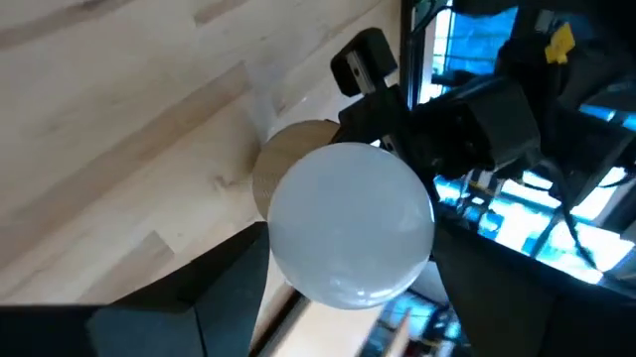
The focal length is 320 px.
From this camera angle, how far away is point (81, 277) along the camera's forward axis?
0.834ft

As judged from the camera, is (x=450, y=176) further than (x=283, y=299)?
No

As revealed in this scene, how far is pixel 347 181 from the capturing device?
0.102 metres

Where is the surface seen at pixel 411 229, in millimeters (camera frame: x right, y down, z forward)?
(28, 16, 102)

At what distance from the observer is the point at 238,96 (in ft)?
1.073

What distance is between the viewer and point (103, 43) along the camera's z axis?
0.706 feet

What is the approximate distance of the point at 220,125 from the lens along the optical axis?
31.9 centimetres

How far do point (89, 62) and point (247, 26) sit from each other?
0.144m

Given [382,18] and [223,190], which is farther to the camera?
[382,18]

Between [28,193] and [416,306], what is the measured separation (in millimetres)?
3589

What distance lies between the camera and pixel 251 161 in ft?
1.231

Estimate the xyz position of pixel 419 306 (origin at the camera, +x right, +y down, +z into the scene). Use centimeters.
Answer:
(99.4, 131.5, 332.9)

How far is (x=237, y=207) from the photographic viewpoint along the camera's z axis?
0.380m

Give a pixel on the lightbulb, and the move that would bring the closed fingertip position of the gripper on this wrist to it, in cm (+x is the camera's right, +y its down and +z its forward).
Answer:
[350, 225], offset (-0.2, -0.4, -0.9)

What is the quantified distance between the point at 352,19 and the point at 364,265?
0.432 m

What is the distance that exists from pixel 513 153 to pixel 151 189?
10.92 inches

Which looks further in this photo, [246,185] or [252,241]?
[246,185]

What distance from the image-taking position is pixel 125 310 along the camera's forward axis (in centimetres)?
4.2
